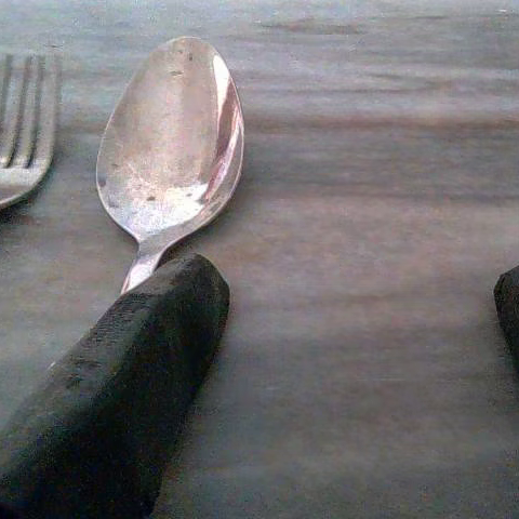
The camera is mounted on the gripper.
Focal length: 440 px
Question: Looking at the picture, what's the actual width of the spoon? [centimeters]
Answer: 4.0

